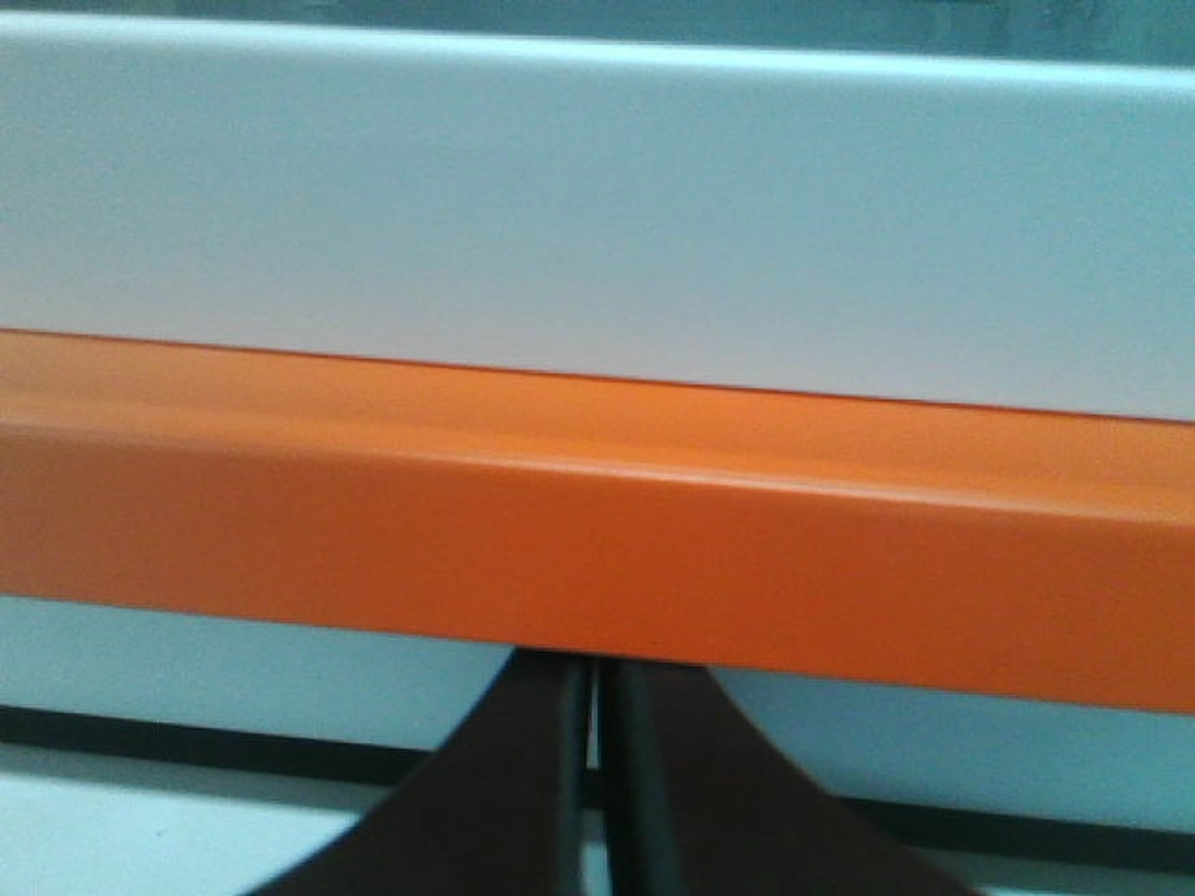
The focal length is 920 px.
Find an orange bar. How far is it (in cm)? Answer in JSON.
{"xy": [964, 549], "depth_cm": 8.7}
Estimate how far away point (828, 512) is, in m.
0.087
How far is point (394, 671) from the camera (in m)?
0.136
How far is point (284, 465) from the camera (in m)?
0.092
